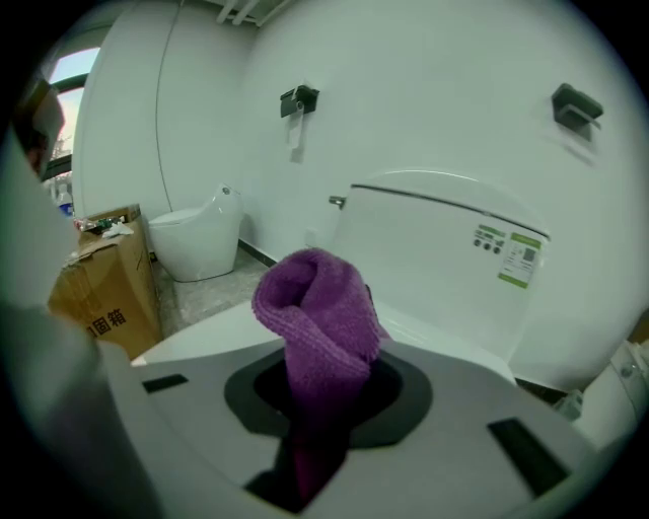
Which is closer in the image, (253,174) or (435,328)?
(435,328)

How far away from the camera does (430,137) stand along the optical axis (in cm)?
36.0

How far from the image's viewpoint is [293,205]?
0.81 m

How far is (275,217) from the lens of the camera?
3.090 ft

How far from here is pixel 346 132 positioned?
0.52 meters

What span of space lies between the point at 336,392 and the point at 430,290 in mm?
224

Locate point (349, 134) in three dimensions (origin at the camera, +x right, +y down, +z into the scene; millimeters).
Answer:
(83, -504, 518)

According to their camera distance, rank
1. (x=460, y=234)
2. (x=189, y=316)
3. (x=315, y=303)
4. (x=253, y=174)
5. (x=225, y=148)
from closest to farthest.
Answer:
(x=315, y=303) → (x=460, y=234) → (x=189, y=316) → (x=253, y=174) → (x=225, y=148)

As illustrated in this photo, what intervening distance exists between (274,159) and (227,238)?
57.3cm

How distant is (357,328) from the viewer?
0.07 metres

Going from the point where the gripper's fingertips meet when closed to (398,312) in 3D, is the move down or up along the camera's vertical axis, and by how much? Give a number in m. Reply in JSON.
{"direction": "down", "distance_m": 0.040}

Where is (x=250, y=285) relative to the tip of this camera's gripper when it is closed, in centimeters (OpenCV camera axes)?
(-49.0, 11.5, 81.3)

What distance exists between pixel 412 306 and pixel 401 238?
0.12m

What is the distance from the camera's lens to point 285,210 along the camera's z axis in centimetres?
86.3

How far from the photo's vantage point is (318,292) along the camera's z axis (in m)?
0.07

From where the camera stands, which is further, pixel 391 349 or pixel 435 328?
pixel 435 328

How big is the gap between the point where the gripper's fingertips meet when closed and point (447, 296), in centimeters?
21.5

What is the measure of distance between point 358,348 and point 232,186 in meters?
1.63

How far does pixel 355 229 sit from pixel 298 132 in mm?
693

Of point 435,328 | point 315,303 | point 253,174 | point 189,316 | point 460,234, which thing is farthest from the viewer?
point 253,174

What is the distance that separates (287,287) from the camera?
2.86 inches

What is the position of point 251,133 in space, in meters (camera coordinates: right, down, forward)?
(-0.560, -0.923, 0.872)

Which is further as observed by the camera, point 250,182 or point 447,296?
point 250,182

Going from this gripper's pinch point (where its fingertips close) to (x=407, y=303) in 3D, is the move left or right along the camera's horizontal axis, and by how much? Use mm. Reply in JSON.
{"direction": "right", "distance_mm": 139}

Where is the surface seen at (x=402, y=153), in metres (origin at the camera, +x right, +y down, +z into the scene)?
(0.249, -0.358, 0.433)

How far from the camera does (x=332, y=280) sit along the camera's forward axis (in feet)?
0.23

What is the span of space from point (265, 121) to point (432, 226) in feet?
3.85
